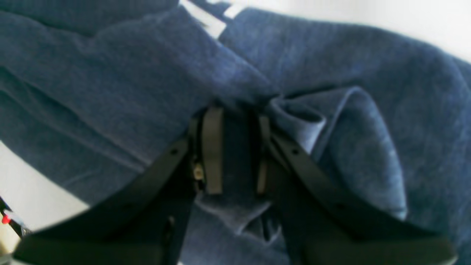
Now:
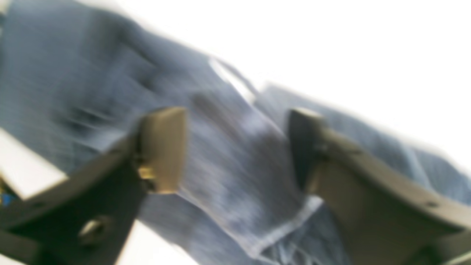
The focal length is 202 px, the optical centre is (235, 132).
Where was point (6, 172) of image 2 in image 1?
out of view
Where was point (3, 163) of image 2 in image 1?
out of view
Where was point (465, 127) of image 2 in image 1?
out of view
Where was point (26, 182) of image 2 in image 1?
out of view
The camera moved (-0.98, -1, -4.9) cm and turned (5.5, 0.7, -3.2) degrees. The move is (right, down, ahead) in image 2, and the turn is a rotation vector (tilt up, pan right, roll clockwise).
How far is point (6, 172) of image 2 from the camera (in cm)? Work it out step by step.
Match in image 1: out of view, so can't triangulate
Depth by eye ≈ 24.5 cm
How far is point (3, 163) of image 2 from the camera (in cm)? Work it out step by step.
Match in image 1: out of view, so can't triangulate
Depth by eye ≈ 24.3 cm
